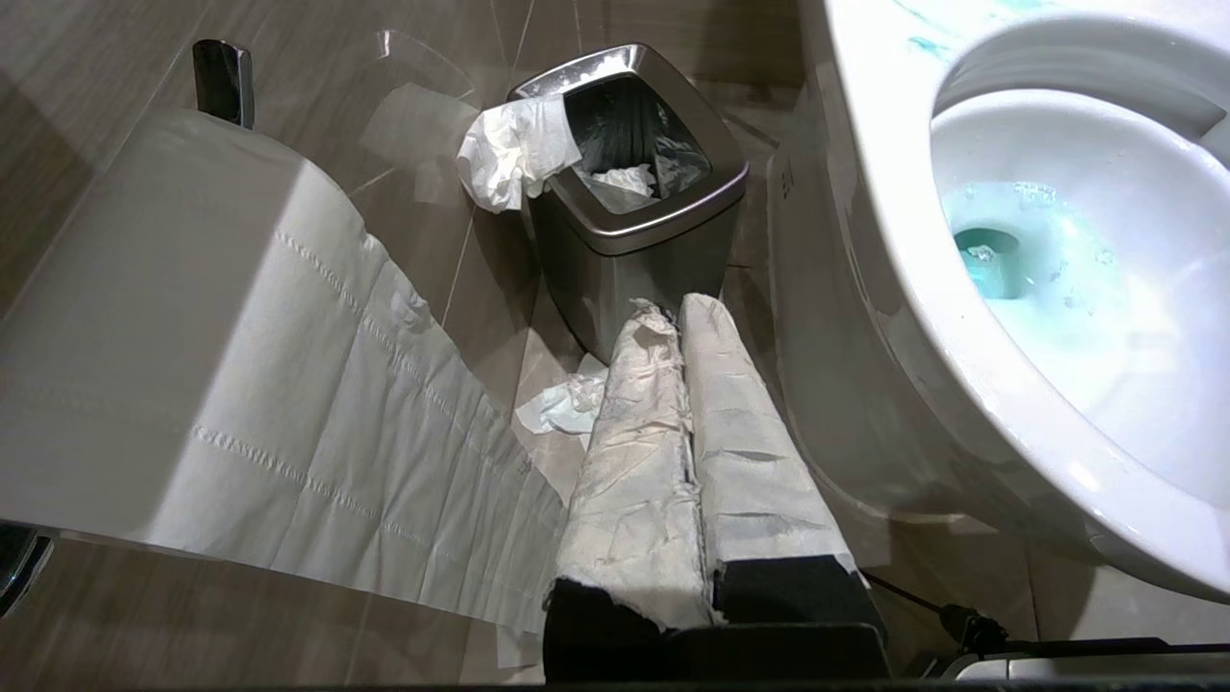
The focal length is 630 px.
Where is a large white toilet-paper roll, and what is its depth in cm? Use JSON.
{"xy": [191, 336], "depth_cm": 14.3}
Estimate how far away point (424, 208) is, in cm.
48.8
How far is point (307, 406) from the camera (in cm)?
17.6
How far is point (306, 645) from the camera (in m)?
0.34
